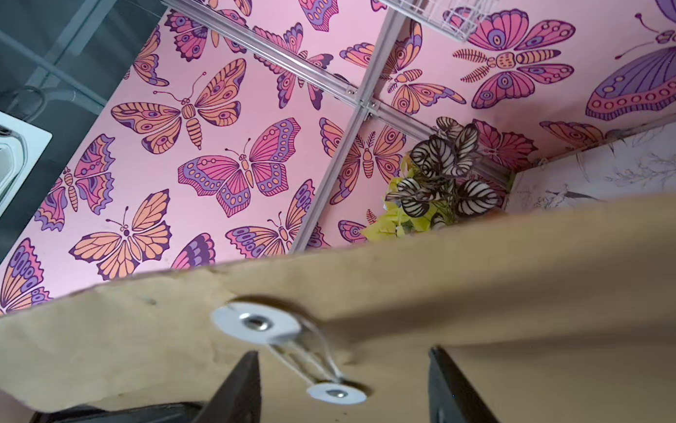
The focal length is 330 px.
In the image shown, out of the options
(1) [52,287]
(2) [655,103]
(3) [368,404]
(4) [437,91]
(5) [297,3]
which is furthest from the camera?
(1) [52,287]

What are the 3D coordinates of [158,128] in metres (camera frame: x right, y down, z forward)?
(-0.420, -0.183, 0.759)

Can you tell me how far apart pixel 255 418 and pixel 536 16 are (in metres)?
0.513

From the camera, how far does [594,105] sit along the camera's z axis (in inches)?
19.53

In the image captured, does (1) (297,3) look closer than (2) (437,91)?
Yes

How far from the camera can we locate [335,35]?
25.14 inches

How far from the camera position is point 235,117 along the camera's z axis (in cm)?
77.7

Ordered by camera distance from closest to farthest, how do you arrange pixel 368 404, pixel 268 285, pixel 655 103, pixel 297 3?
pixel 268 285
pixel 368 404
pixel 655 103
pixel 297 3

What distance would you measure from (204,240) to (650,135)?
0.810m

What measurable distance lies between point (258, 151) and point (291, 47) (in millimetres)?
244

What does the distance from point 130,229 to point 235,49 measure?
46.2 centimetres

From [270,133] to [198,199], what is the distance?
216 millimetres

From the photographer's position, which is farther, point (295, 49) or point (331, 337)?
point (295, 49)

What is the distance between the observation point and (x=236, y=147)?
30.41 inches

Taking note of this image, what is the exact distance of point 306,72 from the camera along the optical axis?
78.0 centimetres

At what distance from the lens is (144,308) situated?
3.71 inches

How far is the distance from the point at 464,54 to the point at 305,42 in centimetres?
35.1

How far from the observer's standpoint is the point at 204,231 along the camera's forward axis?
2.462 ft

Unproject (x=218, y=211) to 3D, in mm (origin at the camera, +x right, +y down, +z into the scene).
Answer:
(-274, -3, 757)

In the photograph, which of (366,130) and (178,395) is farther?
(366,130)

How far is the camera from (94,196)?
2.414 feet

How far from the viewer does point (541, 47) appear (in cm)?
44.9

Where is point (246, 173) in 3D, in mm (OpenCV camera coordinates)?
(-215, -86, 769)
